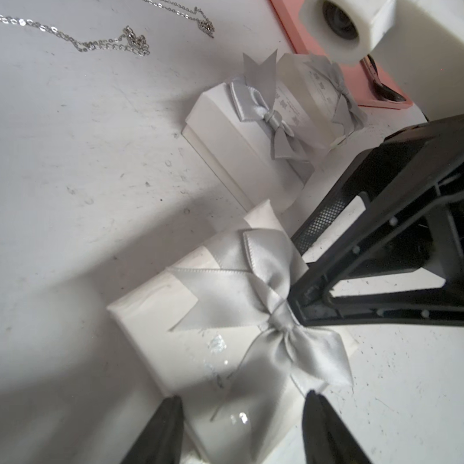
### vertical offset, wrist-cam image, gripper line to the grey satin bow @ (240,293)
23 mm up

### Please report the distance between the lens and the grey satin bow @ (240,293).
110 mm

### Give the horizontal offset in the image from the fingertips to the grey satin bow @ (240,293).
1 mm to the left

